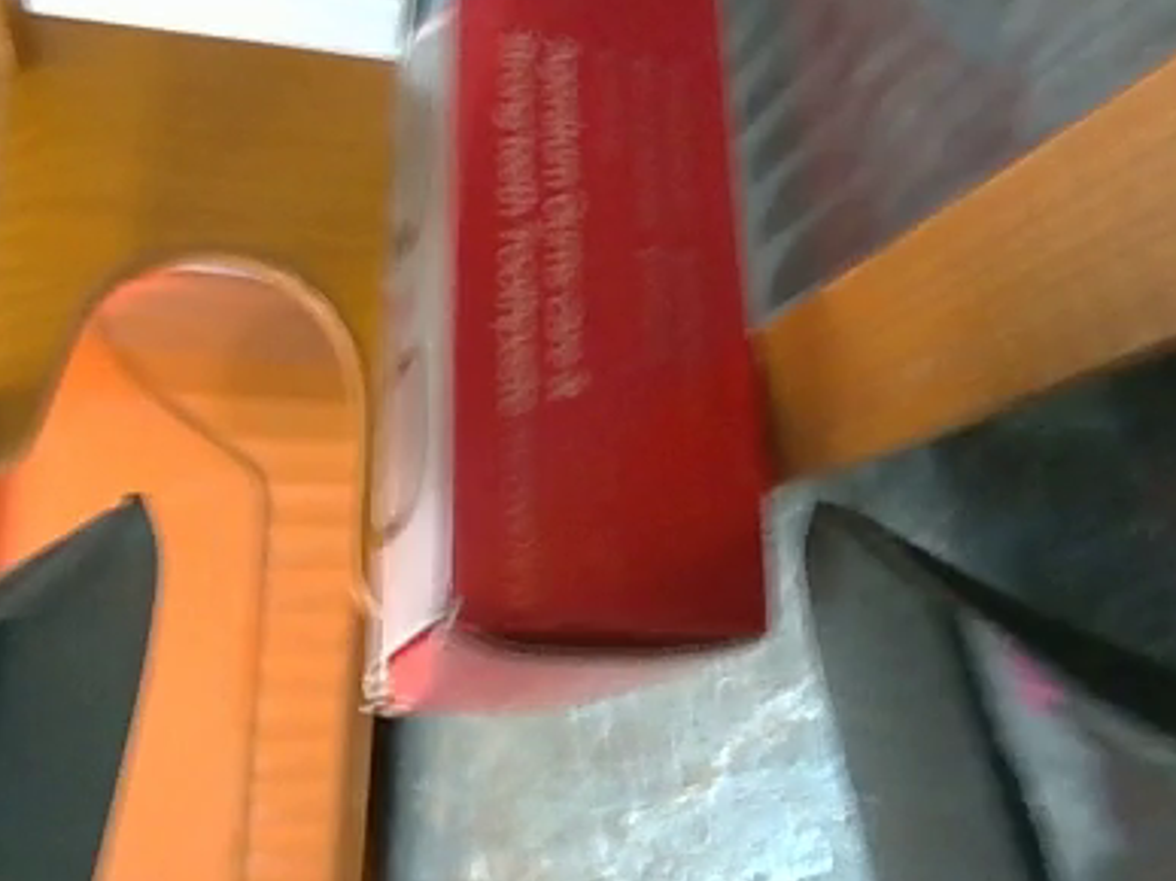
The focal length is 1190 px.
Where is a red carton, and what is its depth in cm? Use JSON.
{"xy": [575, 438], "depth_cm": 13.5}
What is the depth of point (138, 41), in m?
0.38
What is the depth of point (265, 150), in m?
0.38
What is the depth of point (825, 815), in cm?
17.4
